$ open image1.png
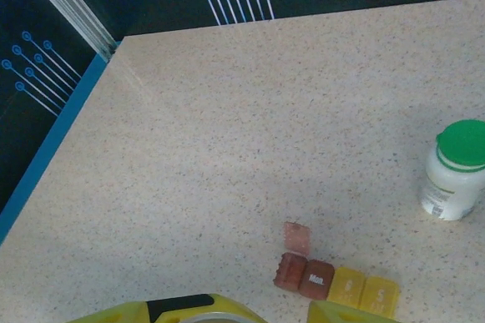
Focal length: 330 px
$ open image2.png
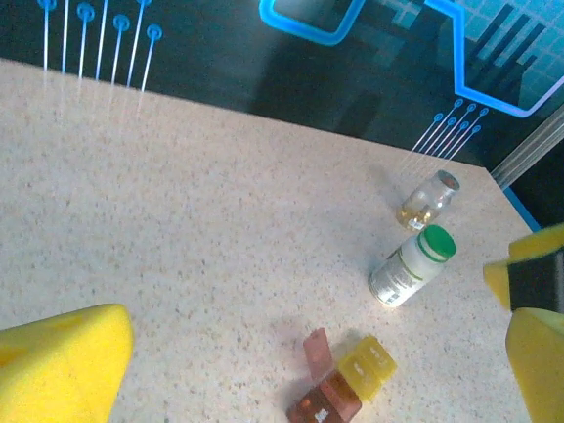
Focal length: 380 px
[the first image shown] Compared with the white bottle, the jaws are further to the left in the image.
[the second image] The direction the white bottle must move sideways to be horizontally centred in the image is left.
